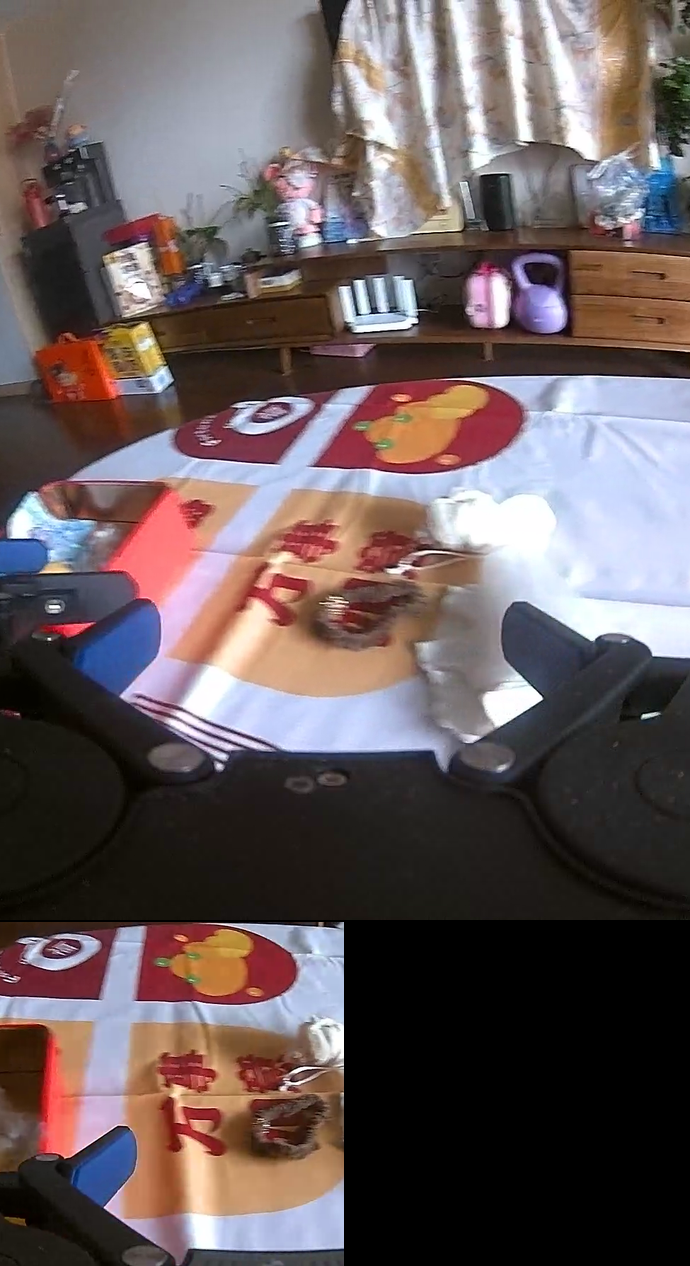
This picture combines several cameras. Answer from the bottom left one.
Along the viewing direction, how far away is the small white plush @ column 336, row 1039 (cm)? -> I'd say 37.8 cm.
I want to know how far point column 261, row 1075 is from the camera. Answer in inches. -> Approximately 15.8 in.
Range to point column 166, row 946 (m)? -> About 0.566 m from the camera.
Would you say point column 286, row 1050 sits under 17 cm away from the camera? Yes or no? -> No.
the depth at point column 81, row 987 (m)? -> I'd estimate 0.486 m.
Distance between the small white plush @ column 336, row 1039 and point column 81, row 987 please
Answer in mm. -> Looks like 292 mm.
